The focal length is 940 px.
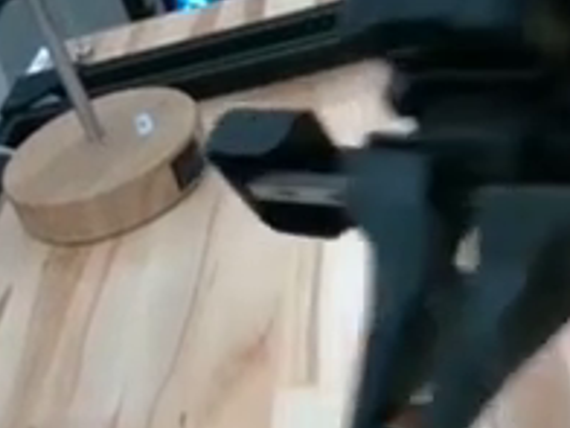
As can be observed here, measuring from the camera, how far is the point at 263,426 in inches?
16.60

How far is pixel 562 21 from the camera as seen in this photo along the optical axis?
24.1 cm

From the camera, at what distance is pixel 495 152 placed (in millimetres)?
259

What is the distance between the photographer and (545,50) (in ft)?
0.786

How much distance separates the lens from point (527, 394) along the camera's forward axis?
39.7cm

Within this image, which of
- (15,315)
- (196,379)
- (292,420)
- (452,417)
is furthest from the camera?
(15,315)

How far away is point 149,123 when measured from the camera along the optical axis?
25.15 inches

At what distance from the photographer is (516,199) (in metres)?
0.245

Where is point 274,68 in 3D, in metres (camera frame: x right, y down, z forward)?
(-0.009, -0.104, 0.709)

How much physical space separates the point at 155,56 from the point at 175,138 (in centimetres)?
17.4

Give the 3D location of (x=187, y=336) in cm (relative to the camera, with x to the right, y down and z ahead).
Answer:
(-5.2, 6.5, 49.2)

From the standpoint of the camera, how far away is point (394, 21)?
0.227 m

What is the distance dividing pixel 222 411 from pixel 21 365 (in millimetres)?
137

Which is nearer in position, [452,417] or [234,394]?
[452,417]

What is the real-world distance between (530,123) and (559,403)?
0.172m

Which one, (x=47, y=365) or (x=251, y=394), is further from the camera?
(x=47, y=365)

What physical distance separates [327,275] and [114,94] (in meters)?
0.264

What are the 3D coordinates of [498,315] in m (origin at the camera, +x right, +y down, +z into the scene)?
(0.054, 0.026, 0.241)

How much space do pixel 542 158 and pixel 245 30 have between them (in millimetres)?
523

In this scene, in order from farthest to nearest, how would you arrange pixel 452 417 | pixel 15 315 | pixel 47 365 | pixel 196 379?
1. pixel 15 315
2. pixel 47 365
3. pixel 196 379
4. pixel 452 417

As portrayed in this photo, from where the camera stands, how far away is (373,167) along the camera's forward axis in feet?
0.881

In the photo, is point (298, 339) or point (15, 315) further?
point (15, 315)

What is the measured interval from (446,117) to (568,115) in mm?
32
